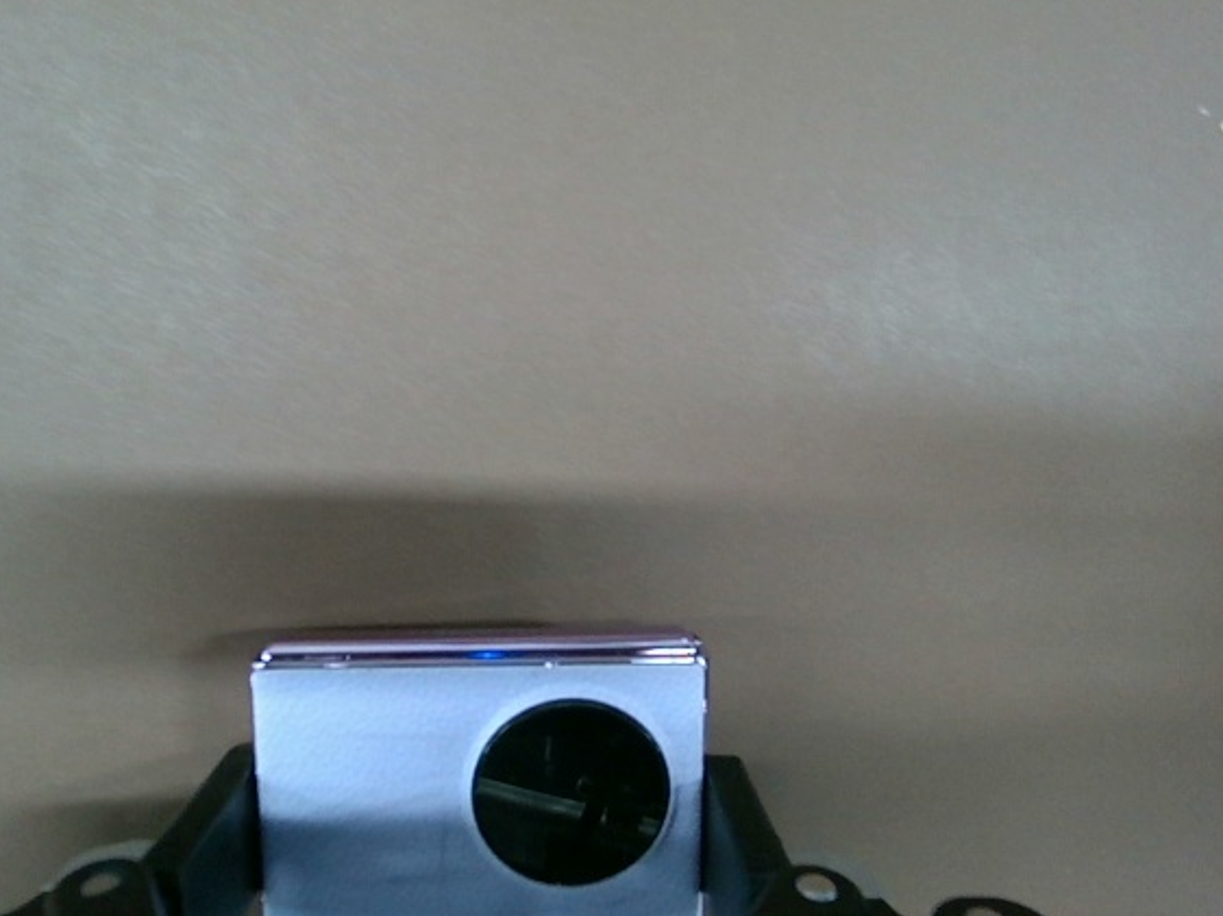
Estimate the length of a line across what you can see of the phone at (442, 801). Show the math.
Actual size ≈ 7.1 cm
Edge pixels: (260, 801), (701, 801)
Size in the image = 701 - 260 = 441 px
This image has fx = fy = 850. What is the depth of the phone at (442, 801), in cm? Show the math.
Distance = focal length * actual size / size in the image = 850 * 7.1 / 441 = 13.7 cm
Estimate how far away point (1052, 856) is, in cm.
21.0
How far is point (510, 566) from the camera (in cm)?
16.3
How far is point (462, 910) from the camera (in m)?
0.137
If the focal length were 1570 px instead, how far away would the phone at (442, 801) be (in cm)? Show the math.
Distance = focal length * actual size / size in the image = 1570 * 7.1 / 441 = 25.3 cm
